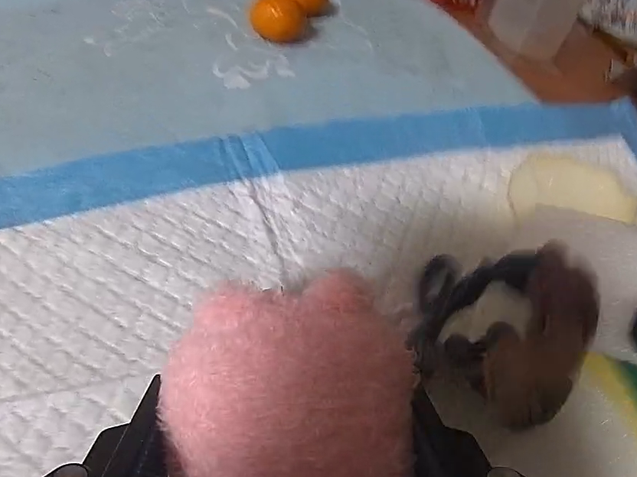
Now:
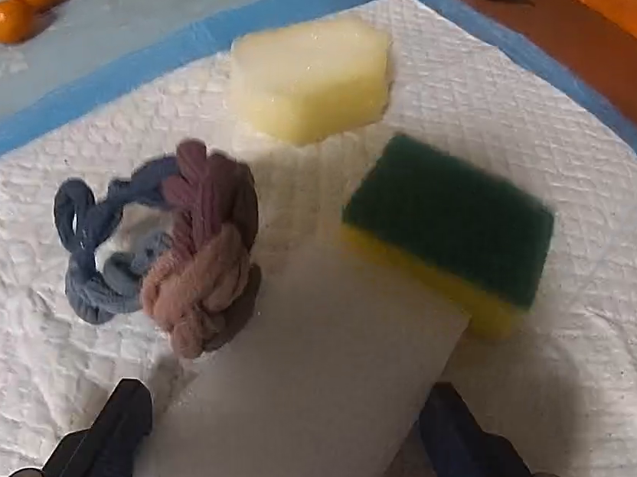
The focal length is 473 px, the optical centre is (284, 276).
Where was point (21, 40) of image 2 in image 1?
[283, 42]
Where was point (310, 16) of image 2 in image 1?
[555, 138]
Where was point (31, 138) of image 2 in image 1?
[318, 164]
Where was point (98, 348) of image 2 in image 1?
hidden
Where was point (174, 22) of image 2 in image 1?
[440, 93]
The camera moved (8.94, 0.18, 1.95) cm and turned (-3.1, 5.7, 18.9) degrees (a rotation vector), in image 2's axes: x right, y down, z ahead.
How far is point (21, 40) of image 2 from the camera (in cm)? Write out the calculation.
In image 1: (283, 42)
Lens distortion: too large to triangulate
Depth ≈ 23.4 cm
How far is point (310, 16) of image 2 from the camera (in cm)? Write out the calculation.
In image 1: (555, 138)
Lens distortion: too large to triangulate
Depth ≈ 23.7 cm
